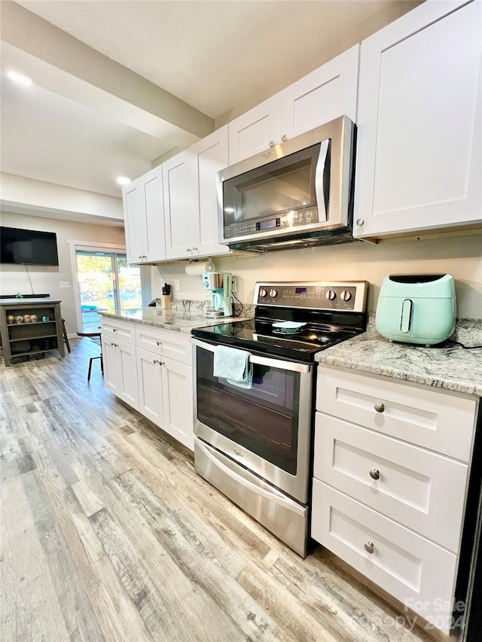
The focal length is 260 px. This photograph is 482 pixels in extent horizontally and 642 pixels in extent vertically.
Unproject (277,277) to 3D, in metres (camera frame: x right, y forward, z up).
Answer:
(0.26, 1.86, 0.31)

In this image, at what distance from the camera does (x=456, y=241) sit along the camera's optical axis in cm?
117

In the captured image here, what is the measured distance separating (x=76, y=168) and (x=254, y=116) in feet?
10.2

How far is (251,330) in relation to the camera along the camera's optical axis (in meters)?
1.48

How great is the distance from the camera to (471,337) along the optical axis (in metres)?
1.12

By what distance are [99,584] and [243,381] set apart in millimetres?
976

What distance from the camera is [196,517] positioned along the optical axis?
1348mm

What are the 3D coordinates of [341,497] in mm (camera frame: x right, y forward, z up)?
(389, 1010, -681)

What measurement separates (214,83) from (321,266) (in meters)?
1.52

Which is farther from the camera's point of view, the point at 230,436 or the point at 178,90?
the point at 178,90

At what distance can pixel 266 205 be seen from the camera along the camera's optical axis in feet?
4.62

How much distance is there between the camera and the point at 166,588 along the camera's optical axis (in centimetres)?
103

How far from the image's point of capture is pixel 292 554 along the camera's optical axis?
1.17 m

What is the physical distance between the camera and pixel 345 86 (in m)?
1.16

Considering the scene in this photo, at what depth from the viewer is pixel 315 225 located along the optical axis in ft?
3.99

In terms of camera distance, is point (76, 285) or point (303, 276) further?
point (76, 285)

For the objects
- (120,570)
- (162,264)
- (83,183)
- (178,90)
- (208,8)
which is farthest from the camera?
(83,183)

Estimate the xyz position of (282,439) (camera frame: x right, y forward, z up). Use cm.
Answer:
(18, 114, -51)

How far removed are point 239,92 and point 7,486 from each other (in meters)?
3.06

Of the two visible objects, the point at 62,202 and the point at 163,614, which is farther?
the point at 62,202

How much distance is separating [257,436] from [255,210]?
1189 mm

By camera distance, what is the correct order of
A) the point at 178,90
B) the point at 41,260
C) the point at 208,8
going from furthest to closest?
1. the point at 41,260
2. the point at 178,90
3. the point at 208,8

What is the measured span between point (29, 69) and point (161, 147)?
4.67ft
